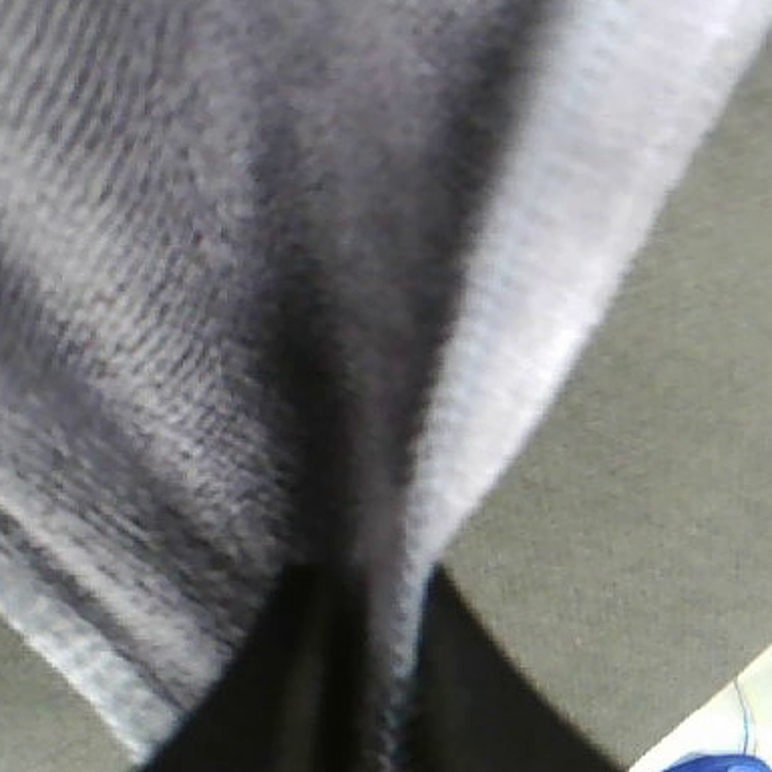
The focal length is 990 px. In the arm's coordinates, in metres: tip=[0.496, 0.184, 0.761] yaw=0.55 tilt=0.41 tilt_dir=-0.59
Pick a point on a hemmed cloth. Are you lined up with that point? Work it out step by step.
Hemmed cloth: at (218, 240)
Where the gripper would land: (353, 637)
Gap right in the picture ≈ -0.012 m
Gap up in the picture ≈ 0.042 m
Picture right, in the arm's axes = (cos(yaw), sin(yaw)) = (cos(0.55), sin(0.55)) = (0.853, 0.523)
Picture up, in the arm's axes = (-sin(yaw), cos(yaw)) = (-0.523, 0.853)
Move = gap right × picture right + gap up × picture up = -0.012 × (0.853, 0.523) + 0.042 × (-0.523, 0.853) = (-0.032, 0.030) m
Target = tip + move = (0.496, 0.184) + (-0.032, 0.030) = (0.464, 0.214) m
Length of the move = √((-0.032)² + 0.030²) = 0.044 m
Lined up (within 0.02 m)? 0.044 ≥ 0.02, so no
